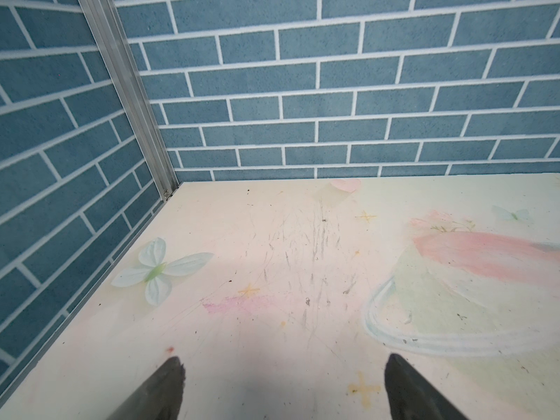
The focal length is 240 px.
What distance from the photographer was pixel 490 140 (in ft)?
1.371

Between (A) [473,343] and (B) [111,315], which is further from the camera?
(B) [111,315]

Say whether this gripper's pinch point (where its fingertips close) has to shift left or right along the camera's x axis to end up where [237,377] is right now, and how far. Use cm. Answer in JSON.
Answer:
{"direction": "left", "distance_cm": 3.6}

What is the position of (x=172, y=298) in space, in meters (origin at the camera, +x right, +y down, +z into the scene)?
(-0.120, 0.093, 0.257)

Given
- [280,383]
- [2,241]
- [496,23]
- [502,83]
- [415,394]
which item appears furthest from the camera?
[502,83]

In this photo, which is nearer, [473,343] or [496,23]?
[473,343]

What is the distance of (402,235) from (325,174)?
0.216 m

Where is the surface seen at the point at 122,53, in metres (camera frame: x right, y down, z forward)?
(-0.245, -0.226, 0.389)

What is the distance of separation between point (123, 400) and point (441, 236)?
373mm

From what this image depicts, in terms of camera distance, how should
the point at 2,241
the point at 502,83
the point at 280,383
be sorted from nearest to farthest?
1. the point at 280,383
2. the point at 2,241
3. the point at 502,83

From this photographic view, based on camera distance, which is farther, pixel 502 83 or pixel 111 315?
pixel 502 83

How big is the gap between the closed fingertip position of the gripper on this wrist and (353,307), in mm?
161

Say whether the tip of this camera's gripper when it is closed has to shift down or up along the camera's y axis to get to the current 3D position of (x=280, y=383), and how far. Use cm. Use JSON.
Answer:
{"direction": "down", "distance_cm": 7.3}

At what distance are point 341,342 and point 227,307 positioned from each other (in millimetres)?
118

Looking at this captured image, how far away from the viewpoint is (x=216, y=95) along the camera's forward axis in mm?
432

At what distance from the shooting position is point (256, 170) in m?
0.499

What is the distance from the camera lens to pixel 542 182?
0.380m

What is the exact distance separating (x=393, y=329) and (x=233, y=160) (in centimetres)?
39.9

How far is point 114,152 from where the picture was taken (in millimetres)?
397

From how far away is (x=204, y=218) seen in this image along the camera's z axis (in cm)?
37.3

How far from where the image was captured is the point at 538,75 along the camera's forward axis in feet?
1.196

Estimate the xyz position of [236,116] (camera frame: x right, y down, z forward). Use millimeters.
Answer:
(-80, -157, 446)

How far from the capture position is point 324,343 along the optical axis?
20.3cm

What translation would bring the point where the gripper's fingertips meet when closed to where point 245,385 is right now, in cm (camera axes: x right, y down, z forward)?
(-2.8, 7.5, 9.2)

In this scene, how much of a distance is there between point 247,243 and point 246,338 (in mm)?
129

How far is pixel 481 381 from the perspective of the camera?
0.170 m

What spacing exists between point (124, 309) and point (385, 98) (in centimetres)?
46.5
